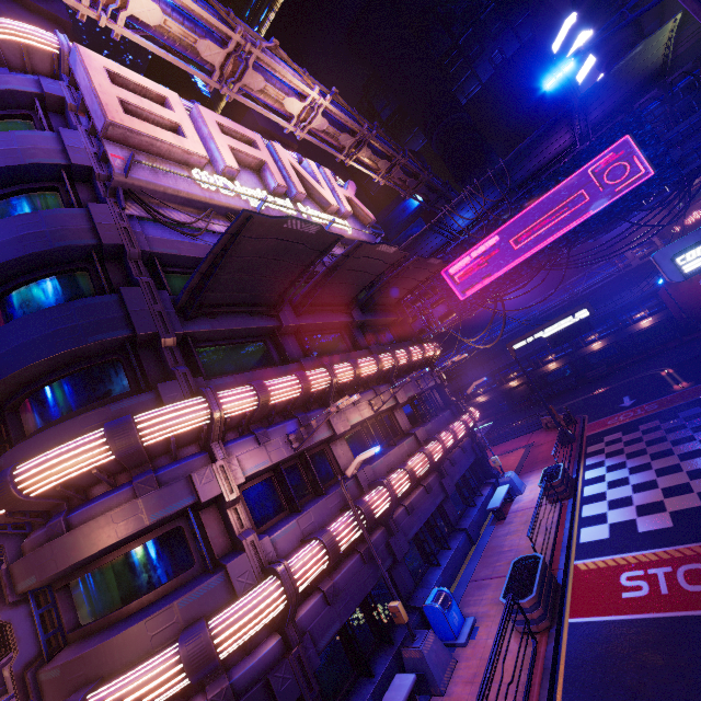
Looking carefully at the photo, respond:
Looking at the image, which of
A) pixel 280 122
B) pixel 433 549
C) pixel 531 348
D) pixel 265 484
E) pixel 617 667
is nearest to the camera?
pixel 617 667

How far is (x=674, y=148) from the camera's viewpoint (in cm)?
2083

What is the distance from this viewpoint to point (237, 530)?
28.5 feet

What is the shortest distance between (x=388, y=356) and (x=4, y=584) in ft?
46.3

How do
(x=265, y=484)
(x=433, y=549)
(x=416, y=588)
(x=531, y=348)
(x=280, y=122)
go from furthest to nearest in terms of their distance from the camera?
(x=531, y=348)
(x=280, y=122)
(x=433, y=549)
(x=416, y=588)
(x=265, y=484)

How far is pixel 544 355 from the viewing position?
143 feet

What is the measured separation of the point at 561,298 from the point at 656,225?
21666 millimetres

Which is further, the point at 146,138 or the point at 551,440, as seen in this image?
the point at 551,440

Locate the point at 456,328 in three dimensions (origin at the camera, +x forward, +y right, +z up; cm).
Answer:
(6134, 1850, 393)

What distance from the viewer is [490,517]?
57.2 feet

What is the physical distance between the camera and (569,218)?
70.2 feet

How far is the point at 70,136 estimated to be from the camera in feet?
36.0

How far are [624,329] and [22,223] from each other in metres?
48.7

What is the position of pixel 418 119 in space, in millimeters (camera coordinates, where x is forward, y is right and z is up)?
(69938, 13660, 46006)

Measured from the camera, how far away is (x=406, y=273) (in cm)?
1814

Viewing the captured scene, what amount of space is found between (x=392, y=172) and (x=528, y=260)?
43.6ft

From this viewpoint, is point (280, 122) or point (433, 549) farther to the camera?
point (280, 122)

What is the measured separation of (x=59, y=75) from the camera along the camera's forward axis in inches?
475

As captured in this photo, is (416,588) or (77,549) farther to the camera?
(416,588)

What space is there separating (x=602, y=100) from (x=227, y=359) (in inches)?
876

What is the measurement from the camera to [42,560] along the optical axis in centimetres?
766

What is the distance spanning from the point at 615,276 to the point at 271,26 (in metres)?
76.6

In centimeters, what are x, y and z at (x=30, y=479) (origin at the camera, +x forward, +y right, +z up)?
(732, -669, -269)
